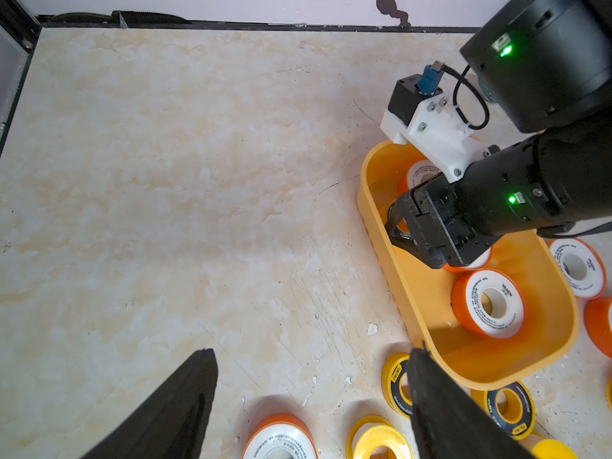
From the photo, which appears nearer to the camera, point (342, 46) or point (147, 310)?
point (147, 310)

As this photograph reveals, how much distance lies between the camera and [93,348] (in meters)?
0.266

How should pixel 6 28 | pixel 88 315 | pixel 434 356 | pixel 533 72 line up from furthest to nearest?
1. pixel 6 28
2. pixel 88 315
3. pixel 434 356
4. pixel 533 72

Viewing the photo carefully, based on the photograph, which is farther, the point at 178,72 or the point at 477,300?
the point at 178,72

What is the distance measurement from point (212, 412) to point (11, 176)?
14.06 inches

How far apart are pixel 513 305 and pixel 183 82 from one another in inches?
19.63

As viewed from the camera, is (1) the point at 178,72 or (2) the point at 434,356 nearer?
(2) the point at 434,356

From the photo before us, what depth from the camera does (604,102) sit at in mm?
115

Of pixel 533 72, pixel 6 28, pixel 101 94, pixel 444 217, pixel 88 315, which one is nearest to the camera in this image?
pixel 533 72

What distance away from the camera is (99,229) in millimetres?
300

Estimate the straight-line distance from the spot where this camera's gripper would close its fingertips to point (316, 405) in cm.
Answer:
20.7

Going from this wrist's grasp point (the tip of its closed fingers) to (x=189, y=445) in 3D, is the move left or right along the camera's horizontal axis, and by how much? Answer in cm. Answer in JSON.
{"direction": "left", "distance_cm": 3.7}

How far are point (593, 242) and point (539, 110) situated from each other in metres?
0.339

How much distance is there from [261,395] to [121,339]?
0.509ft

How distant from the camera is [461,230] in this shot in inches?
7.75

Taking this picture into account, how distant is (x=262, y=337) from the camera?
0.919ft

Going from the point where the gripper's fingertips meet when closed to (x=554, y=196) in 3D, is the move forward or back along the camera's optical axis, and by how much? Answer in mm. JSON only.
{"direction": "forward", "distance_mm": 50}

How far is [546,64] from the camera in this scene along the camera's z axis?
11.7cm

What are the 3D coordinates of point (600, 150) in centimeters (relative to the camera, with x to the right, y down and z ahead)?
(14.5, -3.6, 12.5)

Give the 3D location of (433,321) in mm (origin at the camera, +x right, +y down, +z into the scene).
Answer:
(145, 96, 294)

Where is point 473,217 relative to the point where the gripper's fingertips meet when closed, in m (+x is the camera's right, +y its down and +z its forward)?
(0.126, -0.056, 0.097)

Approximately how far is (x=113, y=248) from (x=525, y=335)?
0.460m

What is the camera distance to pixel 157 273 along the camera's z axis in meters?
0.291

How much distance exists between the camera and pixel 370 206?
265 mm

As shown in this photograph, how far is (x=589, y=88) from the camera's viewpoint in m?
0.113

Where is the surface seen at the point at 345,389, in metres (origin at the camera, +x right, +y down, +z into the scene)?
(0.041, 0.154, 0.272)

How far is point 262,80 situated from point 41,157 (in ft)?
0.992
